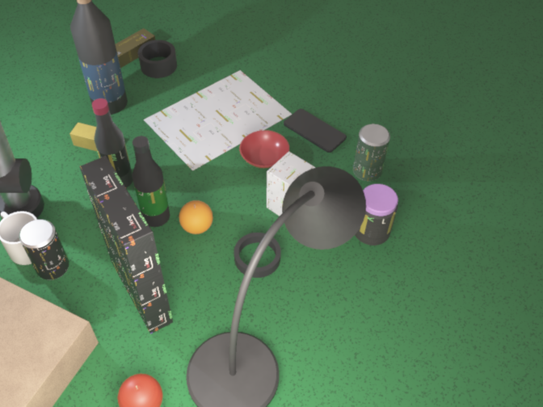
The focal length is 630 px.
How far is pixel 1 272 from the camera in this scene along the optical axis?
1255 millimetres

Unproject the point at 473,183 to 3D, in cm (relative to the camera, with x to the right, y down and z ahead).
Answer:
(45.5, -4.5, 142.2)

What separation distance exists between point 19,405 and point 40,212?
18.27 inches

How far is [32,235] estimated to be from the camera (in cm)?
116.5

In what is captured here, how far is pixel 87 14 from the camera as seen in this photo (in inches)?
52.65

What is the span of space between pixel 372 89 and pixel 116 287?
0.818 meters

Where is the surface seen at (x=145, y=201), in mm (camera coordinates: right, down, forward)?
(-255, -4, 1264)

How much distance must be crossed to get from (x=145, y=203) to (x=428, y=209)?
1.989 ft

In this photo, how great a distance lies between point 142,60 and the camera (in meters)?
1.596

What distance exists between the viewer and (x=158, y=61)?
62.66 inches

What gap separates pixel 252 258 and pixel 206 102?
746 millimetres

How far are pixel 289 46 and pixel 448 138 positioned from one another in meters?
0.505

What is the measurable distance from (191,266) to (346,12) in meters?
0.947

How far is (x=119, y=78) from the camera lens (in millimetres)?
1489

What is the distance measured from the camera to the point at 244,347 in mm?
1146

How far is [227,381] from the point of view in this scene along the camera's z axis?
1106mm

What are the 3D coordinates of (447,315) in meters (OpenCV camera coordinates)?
(0.338, 0.216, 1.216)

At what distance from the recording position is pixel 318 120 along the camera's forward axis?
5.007 ft
